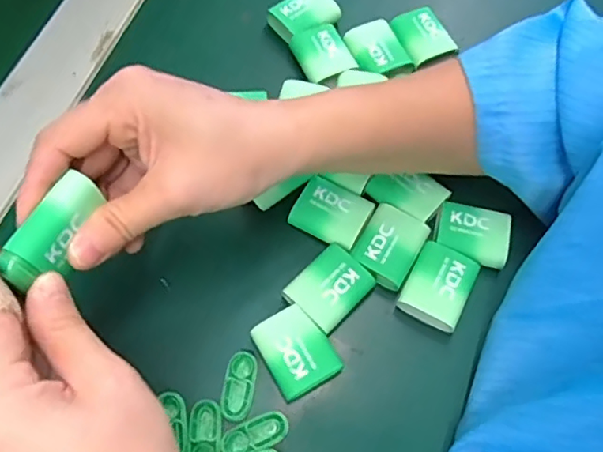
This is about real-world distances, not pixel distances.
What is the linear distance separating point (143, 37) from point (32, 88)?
3.19 inches

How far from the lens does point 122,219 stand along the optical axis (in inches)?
9.69

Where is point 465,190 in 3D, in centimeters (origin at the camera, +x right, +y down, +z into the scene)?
(9.9, -2.2, 33.7)

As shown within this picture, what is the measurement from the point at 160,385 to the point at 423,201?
185 mm

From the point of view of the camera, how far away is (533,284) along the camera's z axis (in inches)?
10.31

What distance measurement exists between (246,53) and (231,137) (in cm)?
18.3

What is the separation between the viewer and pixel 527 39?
301 mm

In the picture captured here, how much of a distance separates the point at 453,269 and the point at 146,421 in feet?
0.599

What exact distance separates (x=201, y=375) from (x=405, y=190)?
6.29 inches

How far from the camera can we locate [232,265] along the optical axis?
0.343 metres

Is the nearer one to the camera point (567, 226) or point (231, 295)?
point (567, 226)

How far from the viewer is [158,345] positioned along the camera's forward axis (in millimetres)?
331

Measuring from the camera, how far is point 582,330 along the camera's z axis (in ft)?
0.809

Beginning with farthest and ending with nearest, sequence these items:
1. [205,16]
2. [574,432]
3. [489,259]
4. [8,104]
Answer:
[205,16], [8,104], [489,259], [574,432]

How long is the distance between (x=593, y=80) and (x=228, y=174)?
181mm

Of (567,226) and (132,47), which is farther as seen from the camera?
(132,47)

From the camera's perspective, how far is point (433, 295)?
0.312 metres

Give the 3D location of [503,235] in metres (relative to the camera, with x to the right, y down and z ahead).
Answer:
(0.119, 0.005, 0.329)

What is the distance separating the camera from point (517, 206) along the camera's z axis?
1.084 feet

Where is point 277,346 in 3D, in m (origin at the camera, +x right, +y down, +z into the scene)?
(-0.012, 0.063, 0.301)

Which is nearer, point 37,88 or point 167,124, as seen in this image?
point 167,124

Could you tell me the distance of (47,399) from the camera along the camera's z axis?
19.5 centimetres

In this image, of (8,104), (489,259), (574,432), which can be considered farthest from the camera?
(8,104)
